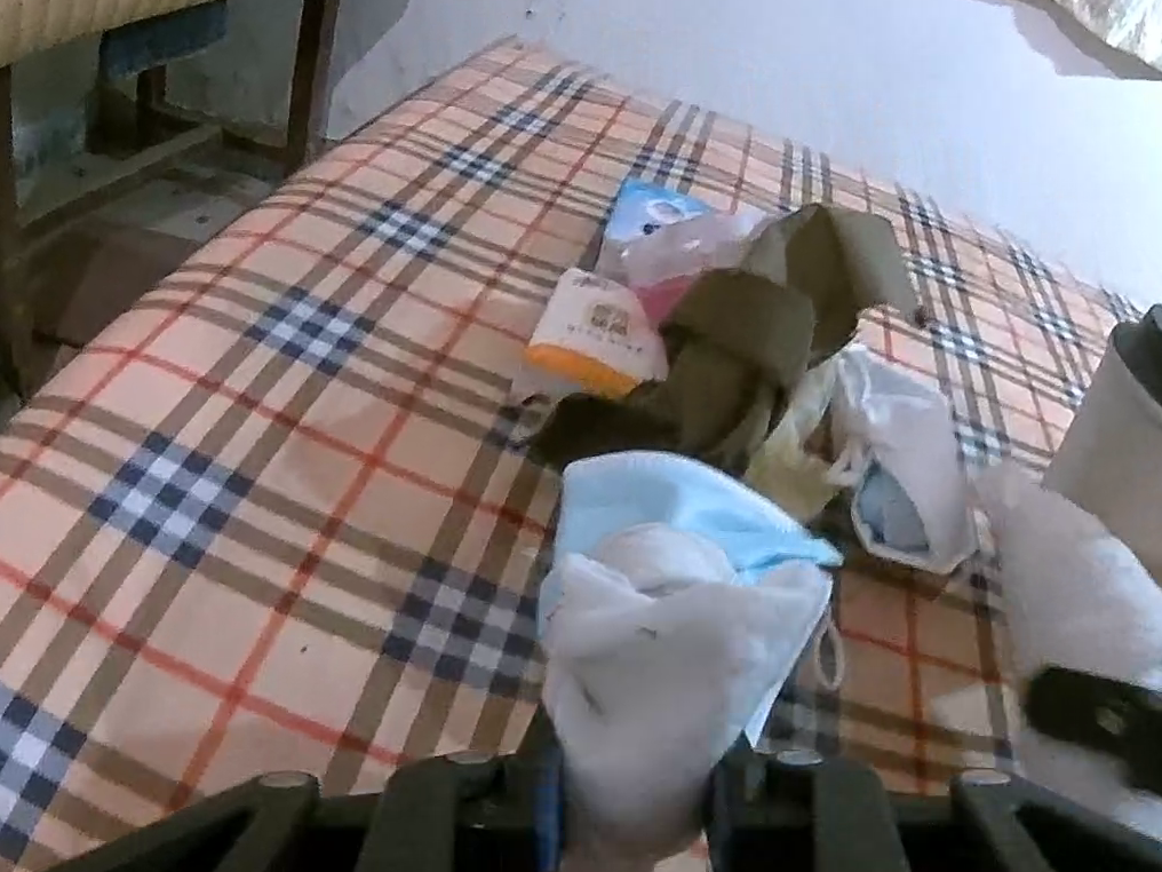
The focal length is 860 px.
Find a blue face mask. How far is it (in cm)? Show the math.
Pixel: (607, 493)
Endpoints: (562, 497), (811, 533)
Size in the image = sqrt((811 - 562)^2 + (533 - 497)^2) = 252 px
Real size: about 7.0 cm
Distance = focal length * real size / size in the image = 860 * 7.0 / 252 = 23.9 cm
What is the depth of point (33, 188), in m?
1.006
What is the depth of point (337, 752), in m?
0.196
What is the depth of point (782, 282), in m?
0.270
